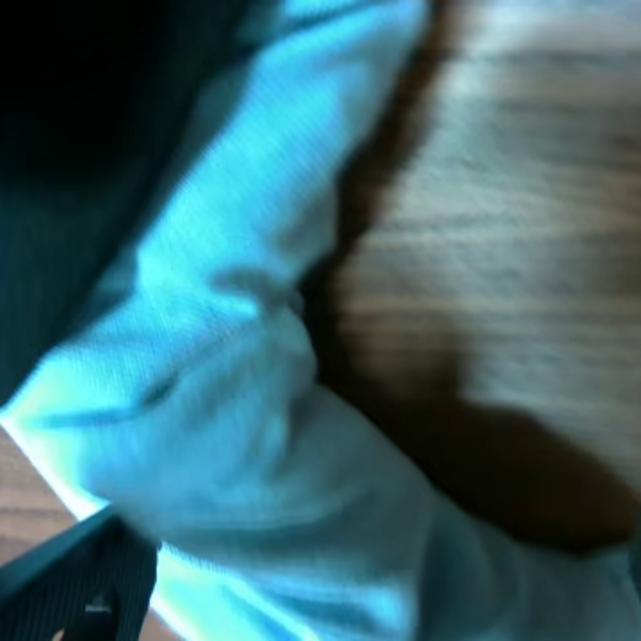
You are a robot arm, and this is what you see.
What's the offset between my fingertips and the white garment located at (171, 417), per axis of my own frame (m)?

left by 0.036 / up by 0.018 / forward by 0.006

